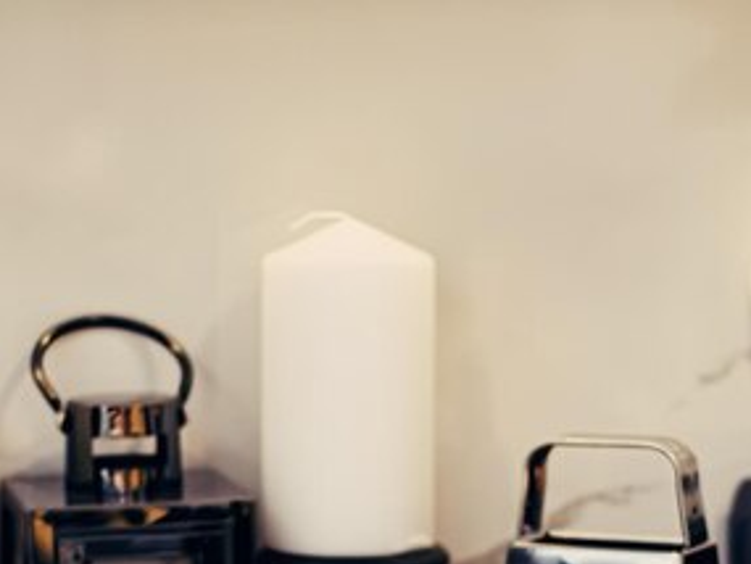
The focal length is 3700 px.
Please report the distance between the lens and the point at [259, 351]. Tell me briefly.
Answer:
The camera is 1.76 m from the point at [259, 351].
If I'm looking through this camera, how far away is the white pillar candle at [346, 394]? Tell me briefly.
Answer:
The camera is 1.69 m from the white pillar candle at [346, 394].
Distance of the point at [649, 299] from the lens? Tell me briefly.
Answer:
Roughly 1.83 m from the viewpoint.
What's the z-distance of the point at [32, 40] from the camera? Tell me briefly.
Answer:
About 1.71 m from the camera.
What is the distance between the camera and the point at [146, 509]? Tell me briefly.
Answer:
Around 1.64 m.
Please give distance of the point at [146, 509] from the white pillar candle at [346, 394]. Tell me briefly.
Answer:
It comes to 0.11 m.
